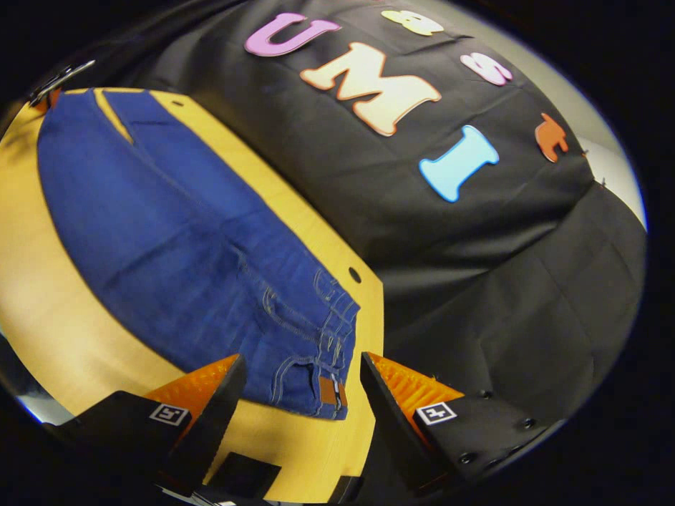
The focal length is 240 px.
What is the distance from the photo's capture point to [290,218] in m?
0.571

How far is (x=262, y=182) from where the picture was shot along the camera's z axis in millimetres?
578

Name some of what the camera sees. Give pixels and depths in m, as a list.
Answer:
- jeans [169,238]: 0.218 m
- black booth wall [455,245]: 0.769 m
- waist [333,359]: 0.305 m

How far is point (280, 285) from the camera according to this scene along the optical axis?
0.341 m

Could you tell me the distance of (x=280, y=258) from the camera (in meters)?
0.390

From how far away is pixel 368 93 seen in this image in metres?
0.513

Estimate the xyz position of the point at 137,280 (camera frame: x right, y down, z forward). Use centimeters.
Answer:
(-19.0, 2.9, 15.6)

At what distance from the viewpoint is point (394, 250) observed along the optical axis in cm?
79.6

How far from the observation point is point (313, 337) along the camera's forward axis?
0.312m

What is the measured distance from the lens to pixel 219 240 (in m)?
0.295

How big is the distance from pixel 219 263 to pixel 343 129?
21.78 inches

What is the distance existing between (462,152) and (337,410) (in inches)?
30.44

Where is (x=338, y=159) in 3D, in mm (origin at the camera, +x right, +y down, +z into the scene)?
(12, -312, 629)

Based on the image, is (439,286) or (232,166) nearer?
(232,166)

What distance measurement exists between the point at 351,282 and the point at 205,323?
44.9 cm

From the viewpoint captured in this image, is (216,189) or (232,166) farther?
(232,166)

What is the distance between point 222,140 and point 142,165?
0.397 meters

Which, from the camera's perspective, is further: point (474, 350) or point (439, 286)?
point (439, 286)
